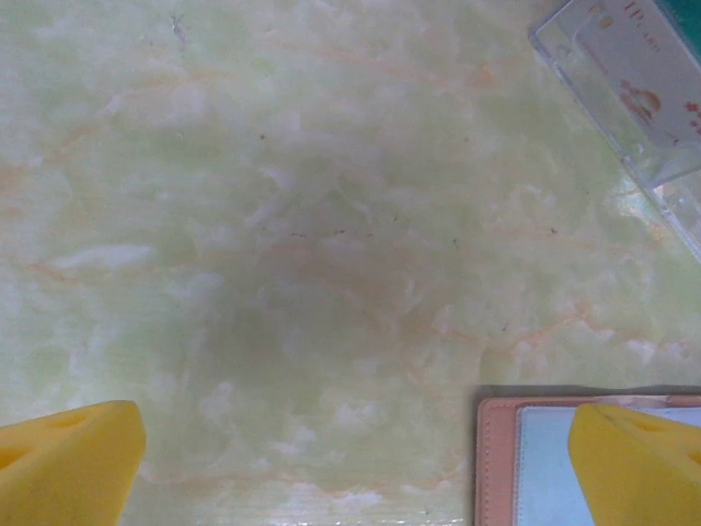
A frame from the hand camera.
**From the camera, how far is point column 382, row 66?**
The depth is 18.5 centimetres.

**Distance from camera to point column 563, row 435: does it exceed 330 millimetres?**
no

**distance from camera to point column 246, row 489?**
Approximately 14.8 centimetres.

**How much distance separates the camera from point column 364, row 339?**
Maybe 16.7 centimetres.

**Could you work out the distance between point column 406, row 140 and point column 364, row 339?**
Somewhere around 8.6 centimetres.

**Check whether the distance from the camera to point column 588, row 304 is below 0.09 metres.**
no

